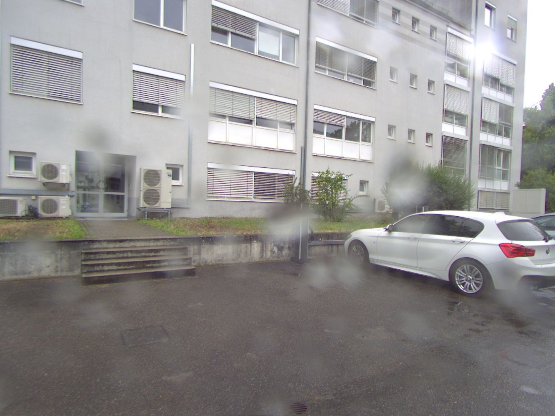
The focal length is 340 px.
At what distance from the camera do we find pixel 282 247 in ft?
28.9

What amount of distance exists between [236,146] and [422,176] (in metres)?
7.52

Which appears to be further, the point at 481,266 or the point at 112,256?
the point at 112,256

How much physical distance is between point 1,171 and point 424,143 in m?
20.5

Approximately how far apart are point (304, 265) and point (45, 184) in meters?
8.44

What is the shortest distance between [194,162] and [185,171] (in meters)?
0.50

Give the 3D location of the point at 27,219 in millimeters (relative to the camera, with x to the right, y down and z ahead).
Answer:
(-7087, 310, 9365)

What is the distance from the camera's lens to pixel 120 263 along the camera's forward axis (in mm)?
6259

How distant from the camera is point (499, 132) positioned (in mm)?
26086

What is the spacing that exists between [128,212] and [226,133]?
16.1 ft

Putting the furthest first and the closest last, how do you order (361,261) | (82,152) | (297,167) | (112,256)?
(297,167) → (82,152) → (361,261) → (112,256)

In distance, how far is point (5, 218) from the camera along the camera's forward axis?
30.4 feet

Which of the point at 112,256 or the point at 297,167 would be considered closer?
the point at 112,256

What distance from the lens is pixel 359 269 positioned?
8019mm

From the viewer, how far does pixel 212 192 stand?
44.5ft

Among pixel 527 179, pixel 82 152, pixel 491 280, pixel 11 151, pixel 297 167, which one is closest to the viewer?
pixel 491 280

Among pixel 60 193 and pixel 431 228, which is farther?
pixel 60 193

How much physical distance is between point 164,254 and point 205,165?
6.97 metres

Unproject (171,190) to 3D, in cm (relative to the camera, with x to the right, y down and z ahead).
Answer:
(-397, -61, 1261)

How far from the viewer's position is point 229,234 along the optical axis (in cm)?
805

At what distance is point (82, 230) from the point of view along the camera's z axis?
7146mm

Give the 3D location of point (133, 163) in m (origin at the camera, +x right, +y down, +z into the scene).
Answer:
(-5.19, -1.55, 12.07)

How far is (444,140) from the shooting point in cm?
2251
